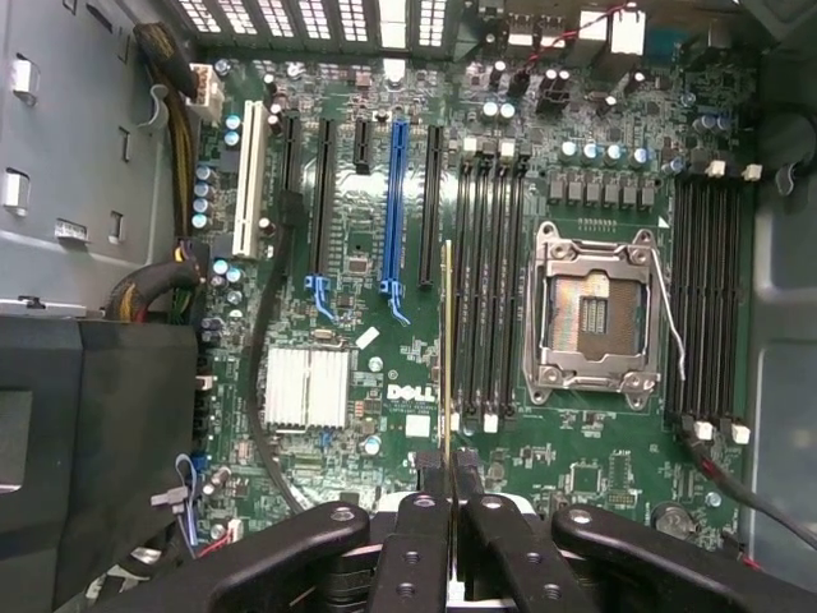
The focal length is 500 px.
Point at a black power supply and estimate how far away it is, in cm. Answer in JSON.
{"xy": [89, 434], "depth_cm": 17.6}
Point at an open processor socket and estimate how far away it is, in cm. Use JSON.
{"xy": [594, 307], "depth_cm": 28.3}
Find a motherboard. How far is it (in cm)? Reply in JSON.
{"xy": [382, 385], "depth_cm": 28.4}
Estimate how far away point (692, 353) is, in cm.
27.9
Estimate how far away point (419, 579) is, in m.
0.08
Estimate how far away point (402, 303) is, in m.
0.29
